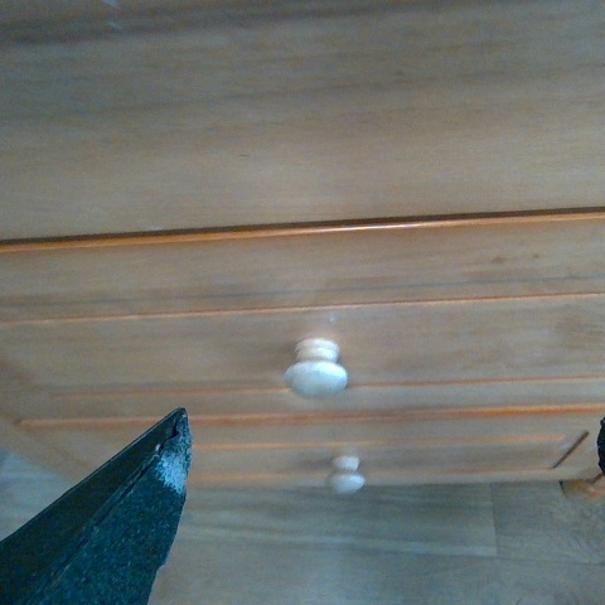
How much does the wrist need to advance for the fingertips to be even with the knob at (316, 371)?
7.9 centimetres in the pointing direction.
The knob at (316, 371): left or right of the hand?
From what I can see, left.
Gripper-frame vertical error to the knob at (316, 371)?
Move the gripper 4.7 centimetres down.
